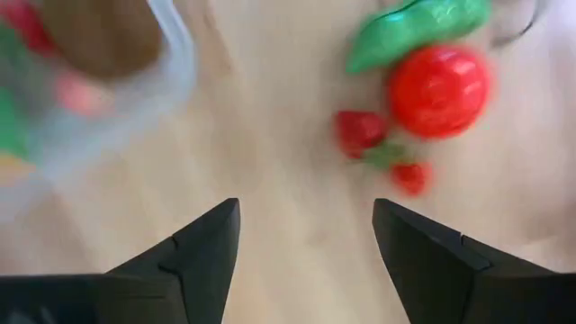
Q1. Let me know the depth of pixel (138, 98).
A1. approx. 21 cm

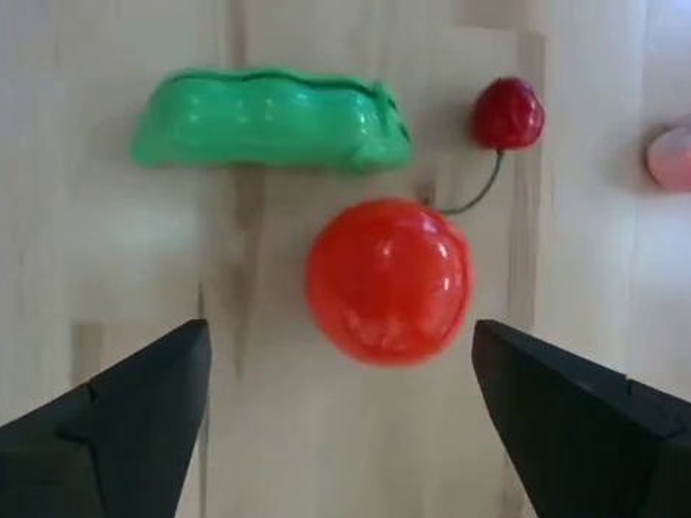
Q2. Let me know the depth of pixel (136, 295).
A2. approx. 16 cm

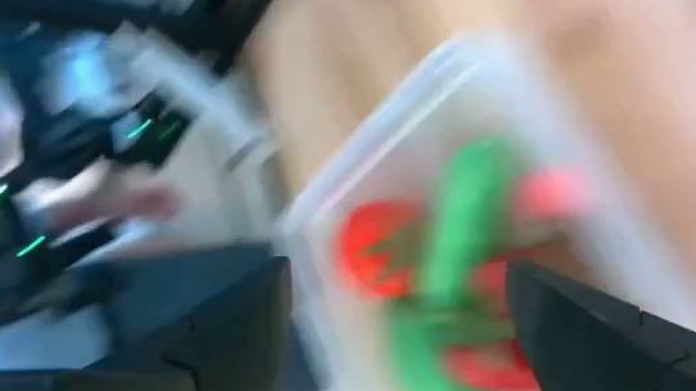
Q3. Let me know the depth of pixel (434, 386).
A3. approx. 21 cm

